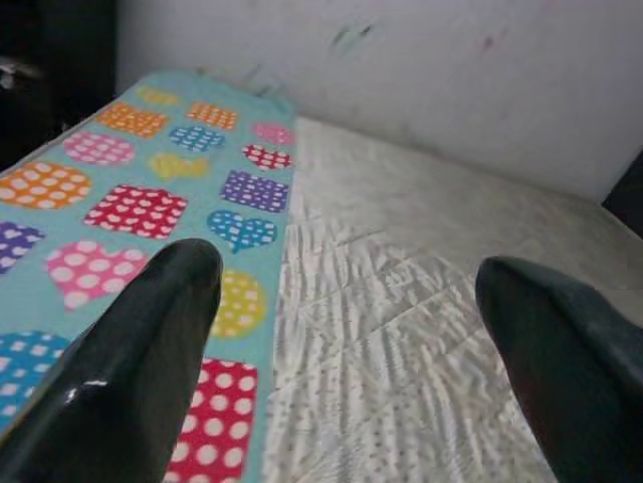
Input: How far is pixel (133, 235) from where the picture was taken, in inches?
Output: 25
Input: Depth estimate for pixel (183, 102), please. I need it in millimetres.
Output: 1079
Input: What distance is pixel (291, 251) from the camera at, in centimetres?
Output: 72
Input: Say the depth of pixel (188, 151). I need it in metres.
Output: 0.88
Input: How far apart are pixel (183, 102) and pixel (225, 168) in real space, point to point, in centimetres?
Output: 33
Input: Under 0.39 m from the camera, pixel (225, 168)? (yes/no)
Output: no
